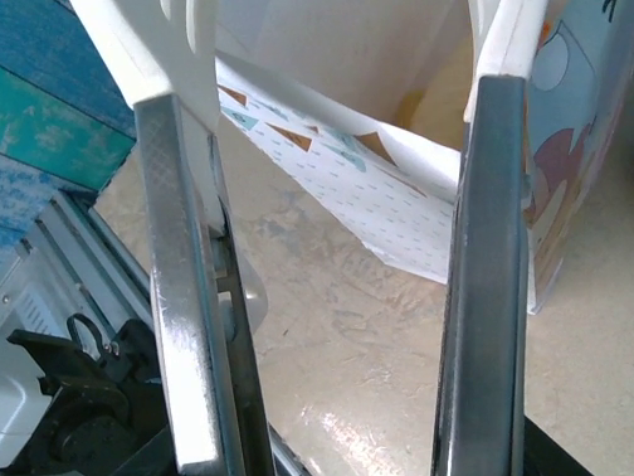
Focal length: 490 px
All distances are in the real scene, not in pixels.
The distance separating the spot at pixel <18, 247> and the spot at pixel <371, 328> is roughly 18.3 in.
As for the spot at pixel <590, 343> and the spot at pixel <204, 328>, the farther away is the spot at pixel <590, 343>.
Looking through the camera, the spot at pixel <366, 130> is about 4.7 in away.
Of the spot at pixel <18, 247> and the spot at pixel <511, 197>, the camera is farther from the spot at pixel <18, 247>.
